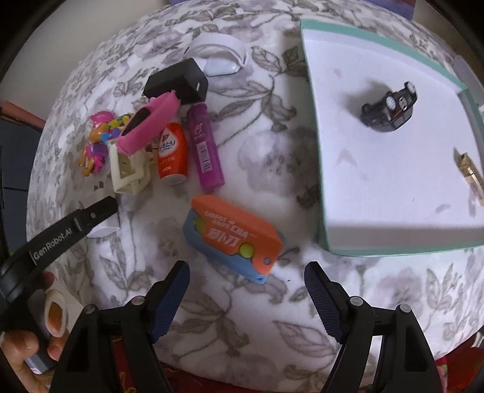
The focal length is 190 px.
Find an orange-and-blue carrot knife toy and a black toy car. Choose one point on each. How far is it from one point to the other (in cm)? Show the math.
Orange-and-blue carrot knife toy: at (233, 236), depth ≈ 11.9 cm
Black toy car: at (389, 108), depth ≈ 8.8 cm
Offset in the image plane ≈ 14.4 cm
Depth offset = 11.9 − 8.8 = 3.1 cm
Straight-line distance = √(offset in the image plane² + depth offset²) = √(14.4² + 3.1²) = 14.7 cm
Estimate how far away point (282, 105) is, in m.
0.14
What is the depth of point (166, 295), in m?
0.08
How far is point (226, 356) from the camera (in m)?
0.13
